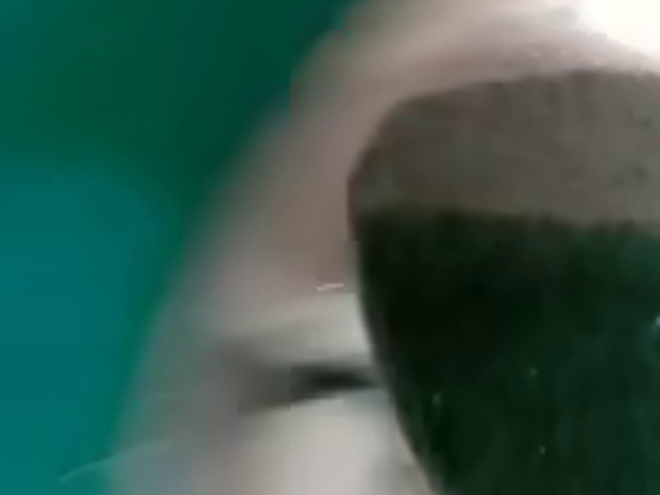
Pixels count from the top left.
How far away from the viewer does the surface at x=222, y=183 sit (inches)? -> 4.5 in
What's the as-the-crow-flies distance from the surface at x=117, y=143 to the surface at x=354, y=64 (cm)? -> 2.5 cm
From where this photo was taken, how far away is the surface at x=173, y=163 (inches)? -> 4.5 in
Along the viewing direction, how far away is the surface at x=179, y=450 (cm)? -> 12.6 cm
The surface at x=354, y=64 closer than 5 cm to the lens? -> no
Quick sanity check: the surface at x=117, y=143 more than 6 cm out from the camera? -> yes
